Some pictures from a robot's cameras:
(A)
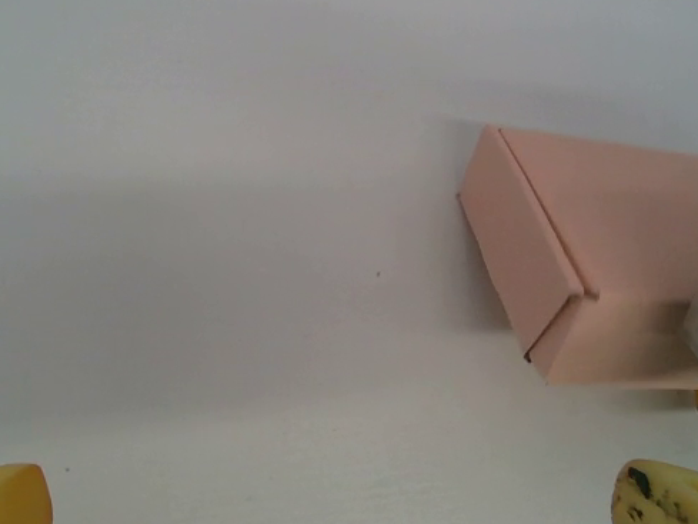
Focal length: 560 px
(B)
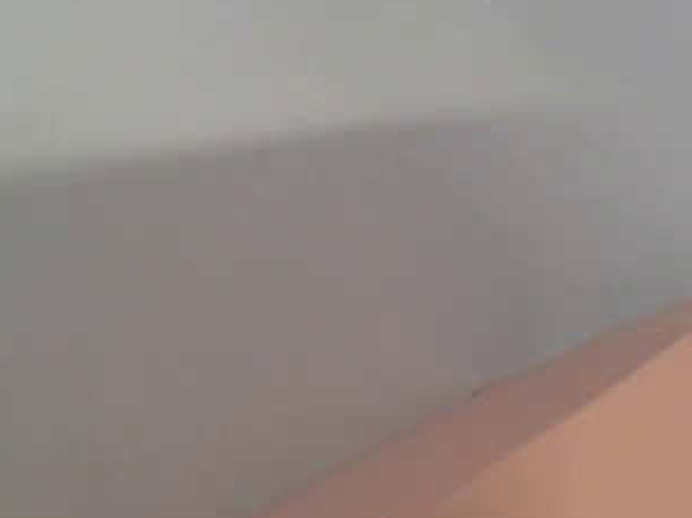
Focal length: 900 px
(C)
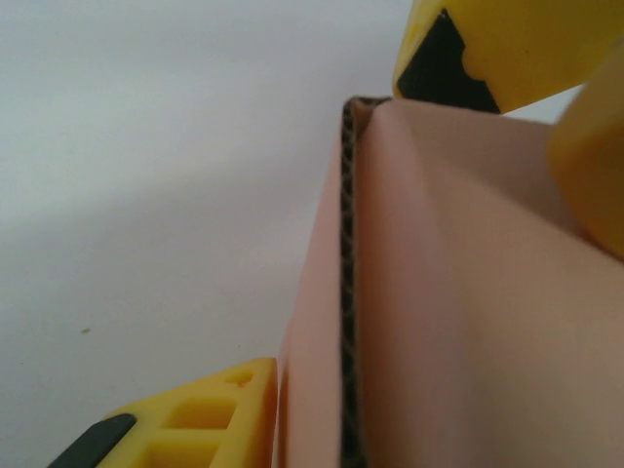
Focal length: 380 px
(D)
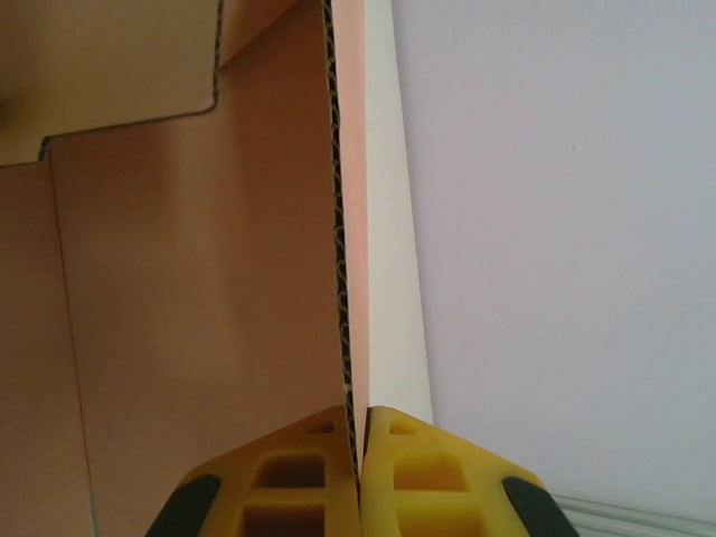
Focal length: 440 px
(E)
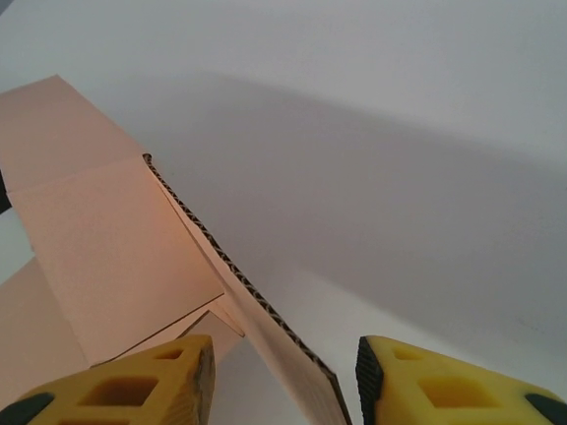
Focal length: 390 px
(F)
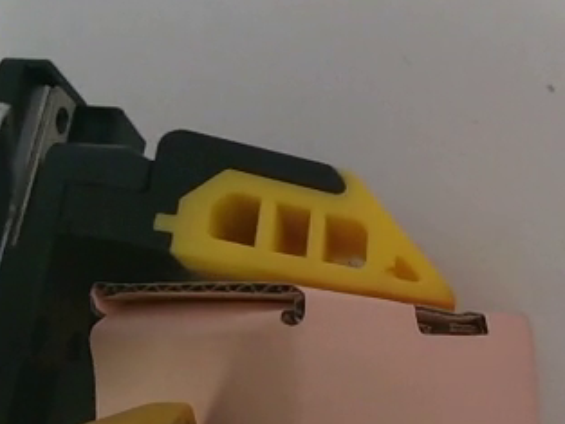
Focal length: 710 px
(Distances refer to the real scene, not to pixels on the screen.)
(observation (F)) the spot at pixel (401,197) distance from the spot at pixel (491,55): 1.9 in
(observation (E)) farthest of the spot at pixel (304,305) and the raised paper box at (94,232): the spot at pixel (304,305)
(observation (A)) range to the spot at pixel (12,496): 3.2 in
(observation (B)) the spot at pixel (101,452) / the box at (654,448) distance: 4.2 in
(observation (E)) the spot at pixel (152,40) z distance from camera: 16.5 in
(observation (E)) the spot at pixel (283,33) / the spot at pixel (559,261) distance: 11.2 in
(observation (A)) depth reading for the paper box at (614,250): 8.0 in
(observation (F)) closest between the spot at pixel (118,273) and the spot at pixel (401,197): the spot at pixel (118,273)
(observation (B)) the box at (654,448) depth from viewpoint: 4.7 in
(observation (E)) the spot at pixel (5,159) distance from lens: 5.8 in
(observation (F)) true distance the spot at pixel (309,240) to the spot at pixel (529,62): 3.6 in
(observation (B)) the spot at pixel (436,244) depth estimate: 10.3 in
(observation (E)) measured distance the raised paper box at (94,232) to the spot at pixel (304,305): 5.9 in
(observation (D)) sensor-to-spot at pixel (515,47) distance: 16.8 in
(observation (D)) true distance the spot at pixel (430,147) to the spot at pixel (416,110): 1.7 in
